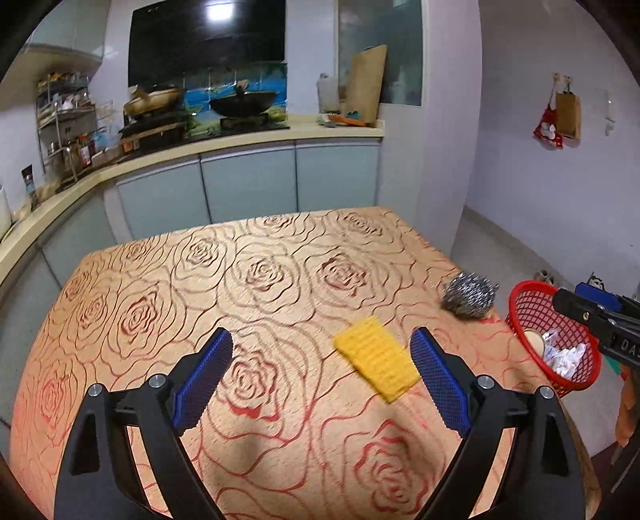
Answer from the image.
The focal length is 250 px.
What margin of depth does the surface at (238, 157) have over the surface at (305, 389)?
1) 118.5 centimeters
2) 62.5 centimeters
2
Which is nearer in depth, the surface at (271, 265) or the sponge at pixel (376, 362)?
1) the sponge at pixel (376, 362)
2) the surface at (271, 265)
1
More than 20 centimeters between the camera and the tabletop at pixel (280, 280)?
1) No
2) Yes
2
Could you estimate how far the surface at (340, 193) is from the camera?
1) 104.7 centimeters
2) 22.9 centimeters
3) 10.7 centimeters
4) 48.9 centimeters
1
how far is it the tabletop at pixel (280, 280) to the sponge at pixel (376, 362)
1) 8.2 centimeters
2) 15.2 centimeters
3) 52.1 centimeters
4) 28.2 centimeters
2
